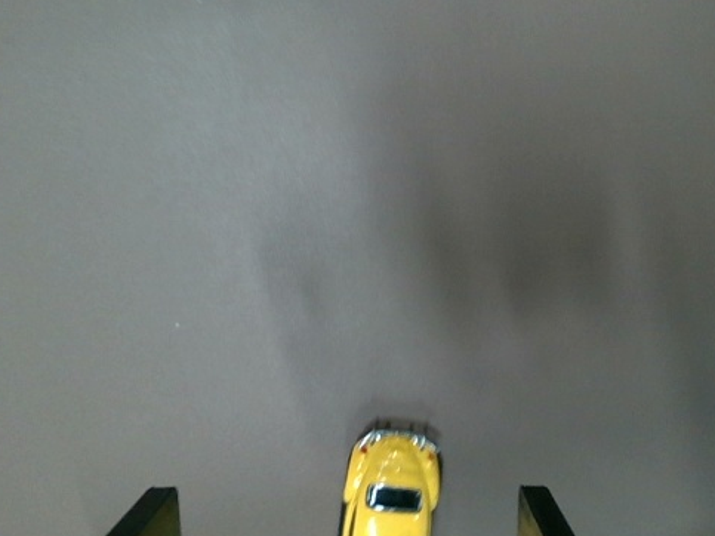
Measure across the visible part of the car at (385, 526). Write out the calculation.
Real size ≈ 4.4 cm
Endpoints: (339, 520), (432, 534)
Apparent size = √((432 - 339)² + (534 - 520)²) = 94 px
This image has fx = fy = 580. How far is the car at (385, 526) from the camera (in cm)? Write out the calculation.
Depth = focal length · real size / apparent size = 580 · 4.4 / 94 = 27.1 cm
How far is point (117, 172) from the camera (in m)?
0.262
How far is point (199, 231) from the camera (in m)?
0.268
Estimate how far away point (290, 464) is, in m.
0.288
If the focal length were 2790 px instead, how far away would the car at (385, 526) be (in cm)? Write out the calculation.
Depth = focal length · real size / apparent size = 2790 · 4.4 / 94 = 130.6 cm
